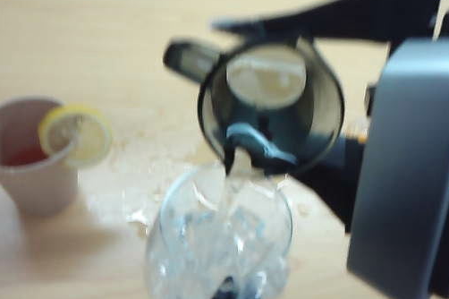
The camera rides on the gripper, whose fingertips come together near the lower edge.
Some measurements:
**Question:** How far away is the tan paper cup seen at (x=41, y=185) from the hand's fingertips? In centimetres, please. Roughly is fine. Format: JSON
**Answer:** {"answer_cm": 29}

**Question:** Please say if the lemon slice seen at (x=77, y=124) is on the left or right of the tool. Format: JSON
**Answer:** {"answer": "left"}

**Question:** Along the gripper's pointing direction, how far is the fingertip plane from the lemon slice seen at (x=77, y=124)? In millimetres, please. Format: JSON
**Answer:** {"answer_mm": 216}

